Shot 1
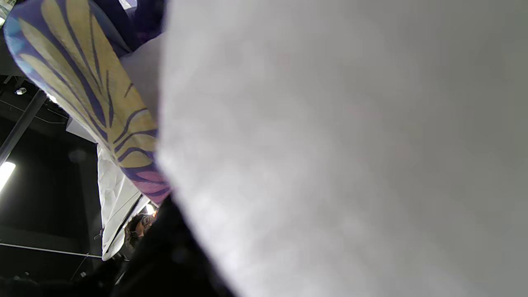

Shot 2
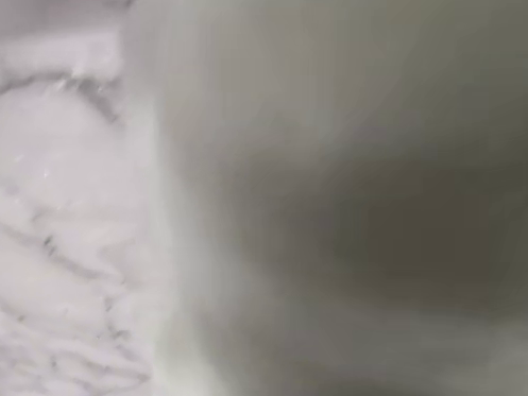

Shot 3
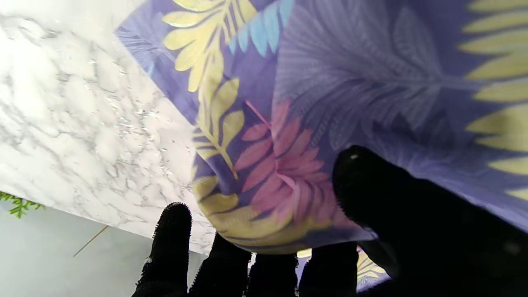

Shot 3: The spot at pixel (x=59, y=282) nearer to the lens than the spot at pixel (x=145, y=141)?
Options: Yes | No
No
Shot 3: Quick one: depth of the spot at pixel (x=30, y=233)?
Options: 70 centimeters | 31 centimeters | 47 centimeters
47 centimeters
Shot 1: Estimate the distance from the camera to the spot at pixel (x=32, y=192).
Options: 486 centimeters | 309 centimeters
309 centimeters
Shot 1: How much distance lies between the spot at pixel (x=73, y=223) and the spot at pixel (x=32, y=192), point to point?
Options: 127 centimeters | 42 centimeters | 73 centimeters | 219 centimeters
73 centimeters
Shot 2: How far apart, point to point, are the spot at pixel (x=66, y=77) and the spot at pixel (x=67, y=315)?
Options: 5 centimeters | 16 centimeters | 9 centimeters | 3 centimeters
16 centimeters
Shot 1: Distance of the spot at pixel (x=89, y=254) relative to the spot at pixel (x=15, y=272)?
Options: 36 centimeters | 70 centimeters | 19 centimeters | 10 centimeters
70 centimeters
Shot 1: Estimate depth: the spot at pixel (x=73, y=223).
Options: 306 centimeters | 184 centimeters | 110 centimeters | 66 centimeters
306 centimeters
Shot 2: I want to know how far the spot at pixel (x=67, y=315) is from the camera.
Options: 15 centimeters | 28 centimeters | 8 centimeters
28 centimeters
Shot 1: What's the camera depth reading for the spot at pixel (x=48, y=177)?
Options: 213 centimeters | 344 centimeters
344 centimeters
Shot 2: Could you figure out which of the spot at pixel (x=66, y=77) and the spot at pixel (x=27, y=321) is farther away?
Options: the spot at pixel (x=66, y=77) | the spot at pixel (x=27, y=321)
the spot at pixel (x=27, y=321)
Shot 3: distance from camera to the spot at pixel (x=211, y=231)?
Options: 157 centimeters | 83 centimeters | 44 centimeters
44 centimeters
